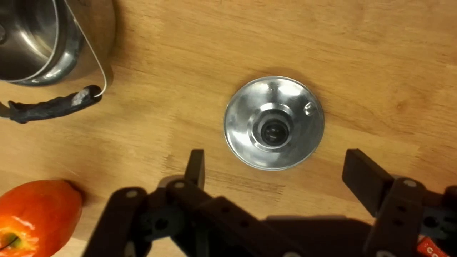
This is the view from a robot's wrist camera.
To grasp the lid, the gripper must open about 95 millimetres.
Along the camera's viewing axis, the lid is 246 millimetres out.
The handle has a depth from the camera of 211 millimetres.
